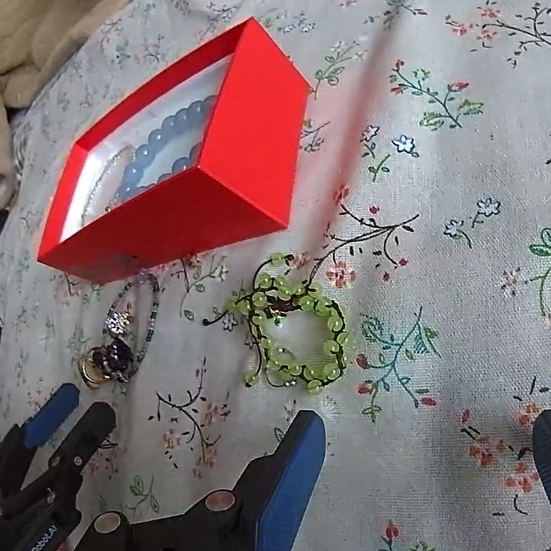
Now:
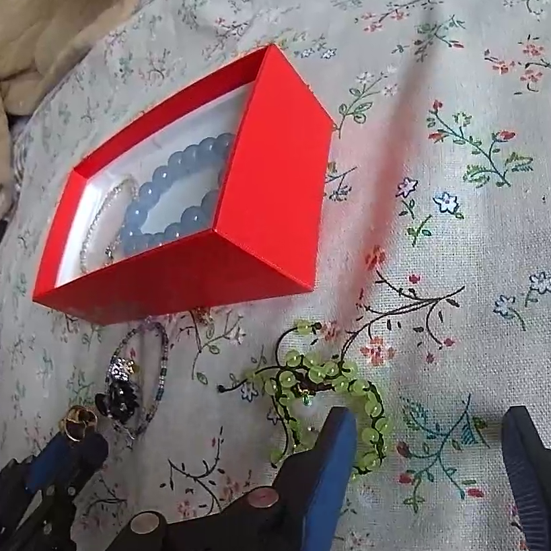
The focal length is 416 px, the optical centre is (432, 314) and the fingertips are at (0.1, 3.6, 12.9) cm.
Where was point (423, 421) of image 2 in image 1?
[379, 333]
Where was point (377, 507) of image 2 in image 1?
[338, 418]
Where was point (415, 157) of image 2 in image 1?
[377, 108]
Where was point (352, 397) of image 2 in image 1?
[317, 317]
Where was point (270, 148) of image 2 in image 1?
[249, 103]
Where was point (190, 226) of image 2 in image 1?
[179, 173]
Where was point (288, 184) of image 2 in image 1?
[265, 135]
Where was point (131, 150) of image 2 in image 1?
[128, 121]
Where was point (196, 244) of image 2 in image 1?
[183, 182]
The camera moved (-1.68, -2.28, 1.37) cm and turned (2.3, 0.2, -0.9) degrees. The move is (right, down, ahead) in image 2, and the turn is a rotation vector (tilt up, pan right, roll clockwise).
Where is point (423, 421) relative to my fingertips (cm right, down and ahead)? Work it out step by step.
Match in image 1: (379, 333)
Lens distortion: small
Without the rotation = (379, 333) rotated by (-2.3, -0.2, 0.9) degrees = (377, 349)
Shift in y = 349 - 421 = -72 px
Pixels from centre = 349 - 314 = 35 px
Depth = (focal length × move down - pixels from centre × move ahead) / shift = (416 × (-2.28) - 35 × 1.37) / (-72) = (-948.48 - 47.95) / (-72) = -996.43 / (-72) = 13.8 cm
Right of the camera = (x - centre x) × depth / focal length = (423 - 432) × 13.8 / 416 = -0.3 cm
Down from the camera = (y - centre y) × depth / focal length = (421 - 314) × 13.8 / 416 = 3.5 cm
From the fingertips = (right, down, depth) - fingertips = (-0.3, 3.5, 13.8) - (0.1, 3.6, 12.9) = (-0.4, -0.1, 0.9) cm
Would closing now pinch that exact spot? maybe
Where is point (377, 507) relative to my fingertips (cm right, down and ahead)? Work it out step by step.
Match in image 1: (338, 418)
Lens distortion: too large to triangulate
Depth ≈ 13.1 cm
Right of the camera ≈ -1.9 cm
Down from the camera ≈ 6.6 cm
From the fingertips = (right, down, depth) - fingertips = (-1.9, 6.6, 13.1) - (0.1, 3.6, 12.9) = (-2.0, 3.0, 0.2) cm
Would closing now pinch that exact spot? no
